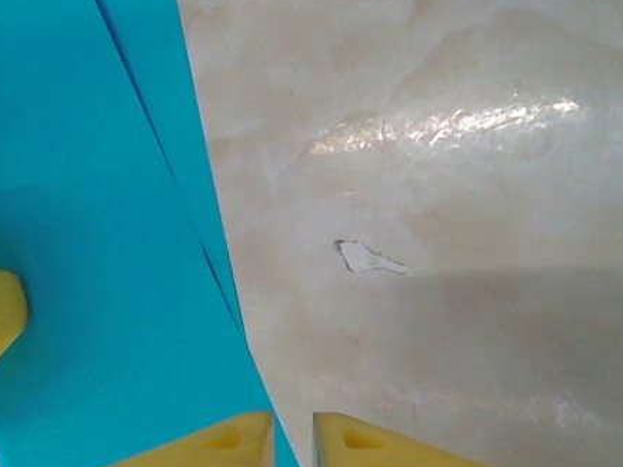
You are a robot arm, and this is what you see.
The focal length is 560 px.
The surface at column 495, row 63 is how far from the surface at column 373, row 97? 24 mm
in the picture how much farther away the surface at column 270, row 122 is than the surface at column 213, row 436 45 mm
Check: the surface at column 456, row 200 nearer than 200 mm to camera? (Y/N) Y
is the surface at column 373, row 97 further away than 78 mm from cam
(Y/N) Y
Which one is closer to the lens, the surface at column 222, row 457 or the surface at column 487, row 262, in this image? the surface at column 222, row 457
